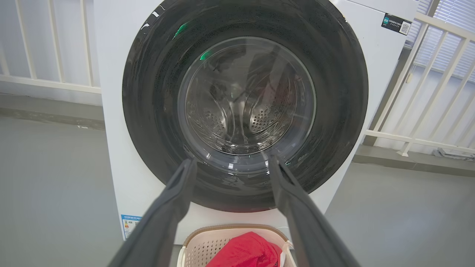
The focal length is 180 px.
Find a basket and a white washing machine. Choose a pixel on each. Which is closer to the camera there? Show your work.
Basket: at (206, 240), depth ≈ 46.1 cm
White washing machine: at (243, 80), depth ≈ 36.6 cm
Compare the depths: 36.6 < 46.1
Answer: white washing machine
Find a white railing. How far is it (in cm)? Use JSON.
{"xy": [432, 21], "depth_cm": 95.2}
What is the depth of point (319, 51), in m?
0.311
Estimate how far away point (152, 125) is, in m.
0.350
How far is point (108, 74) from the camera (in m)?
0.326
